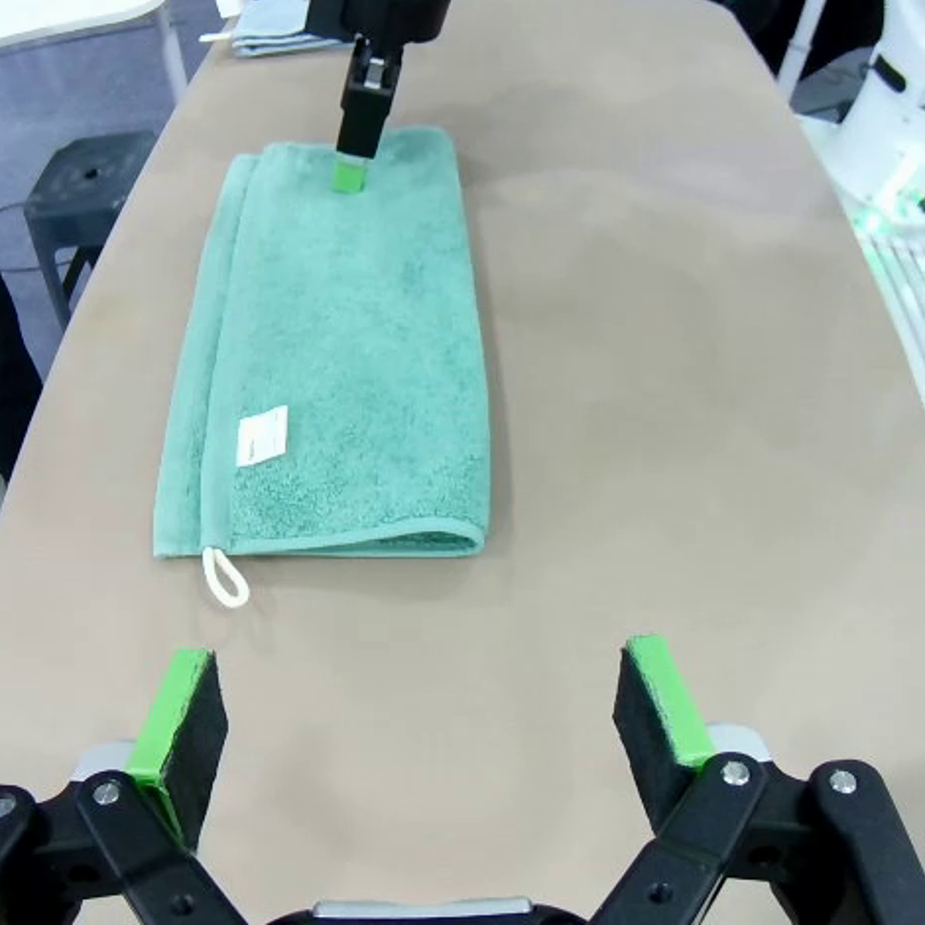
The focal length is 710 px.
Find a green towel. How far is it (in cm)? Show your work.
Location: (345, 357)
Edge pixels: (184, 344), (483, 342)
Size in the image = sqrt((483 - 184)**2 + (344 - 342)**2) = 299 px
True size ~ 18.6 cm
Depth = focal length * true size / size in the image = 710 * 18.6 / 299 = 44.2 cm
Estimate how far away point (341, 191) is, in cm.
49.5
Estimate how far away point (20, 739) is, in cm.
30.9
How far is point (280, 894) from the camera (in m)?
0.279
